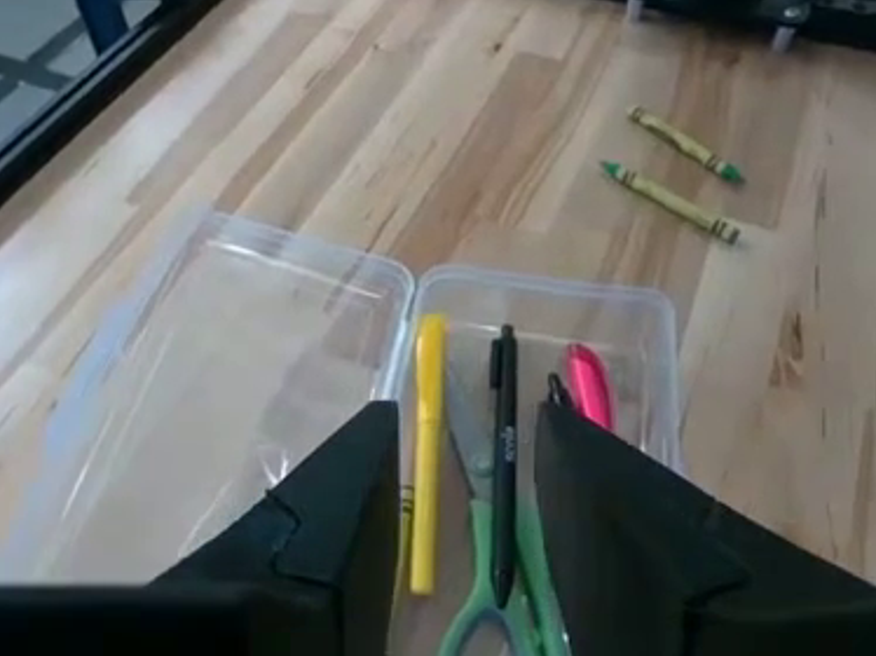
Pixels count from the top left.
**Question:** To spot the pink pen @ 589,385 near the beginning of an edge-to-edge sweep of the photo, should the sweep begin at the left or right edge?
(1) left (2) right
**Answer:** 2

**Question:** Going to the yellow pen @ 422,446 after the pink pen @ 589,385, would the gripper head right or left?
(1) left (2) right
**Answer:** 1

